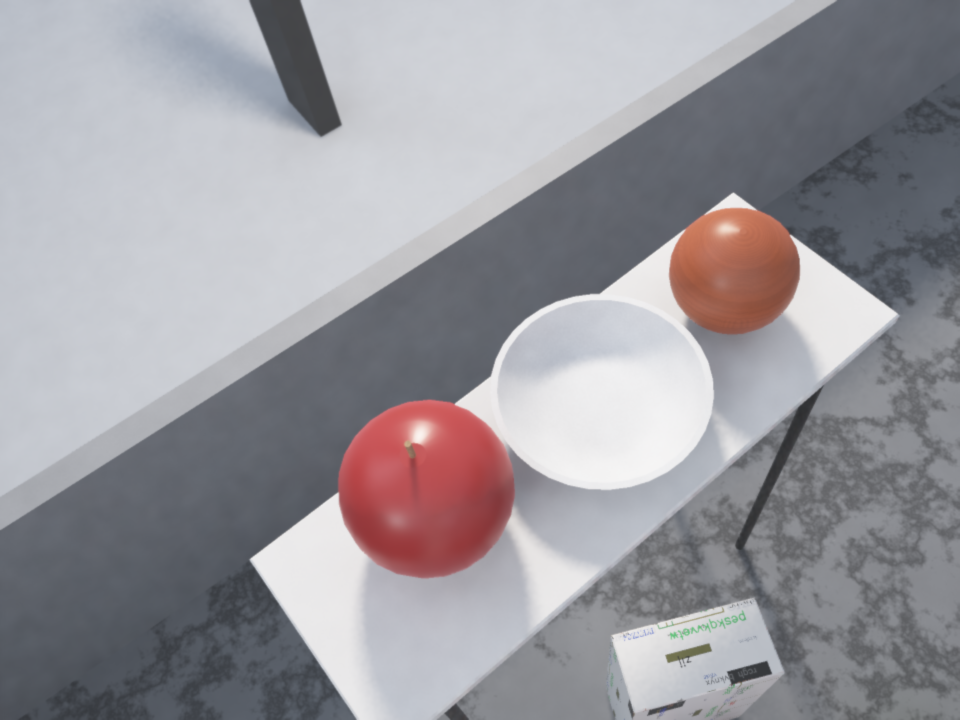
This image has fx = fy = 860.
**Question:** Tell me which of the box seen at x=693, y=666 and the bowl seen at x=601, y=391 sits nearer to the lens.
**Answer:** bowl

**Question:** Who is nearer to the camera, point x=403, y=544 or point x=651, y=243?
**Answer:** point x=403, y=544

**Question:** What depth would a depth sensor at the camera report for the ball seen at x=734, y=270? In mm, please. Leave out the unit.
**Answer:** 361

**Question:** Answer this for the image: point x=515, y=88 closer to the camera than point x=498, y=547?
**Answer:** No

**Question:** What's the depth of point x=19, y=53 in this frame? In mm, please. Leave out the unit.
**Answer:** 2303

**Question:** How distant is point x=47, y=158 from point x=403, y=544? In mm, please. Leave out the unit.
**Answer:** 2116

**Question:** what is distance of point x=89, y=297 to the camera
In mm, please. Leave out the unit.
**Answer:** 1858

